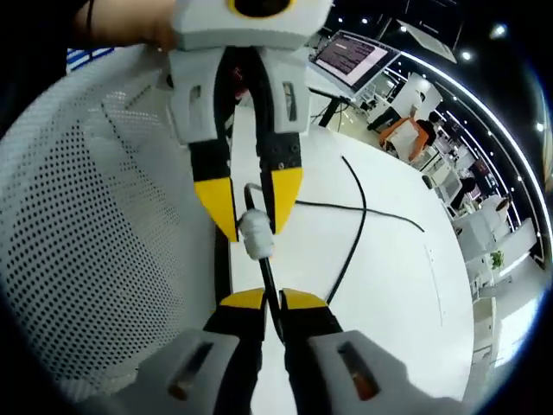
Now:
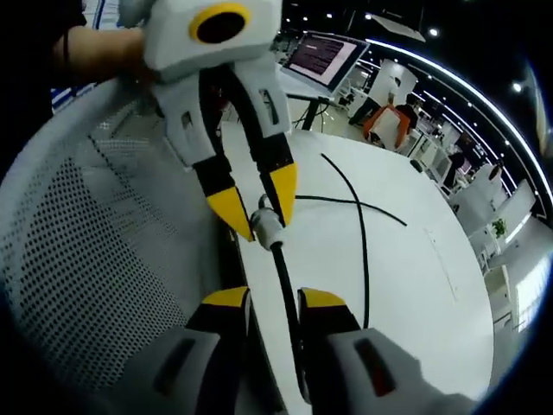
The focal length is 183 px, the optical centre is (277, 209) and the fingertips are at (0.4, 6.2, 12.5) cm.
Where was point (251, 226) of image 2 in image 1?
[236, 225]
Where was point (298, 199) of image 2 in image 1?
[298, 204]
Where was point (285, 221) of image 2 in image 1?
[276, 227]
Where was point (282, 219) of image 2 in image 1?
[274, 224]
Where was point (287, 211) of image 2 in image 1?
[281, 217]
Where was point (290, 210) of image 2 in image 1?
[286, 216]
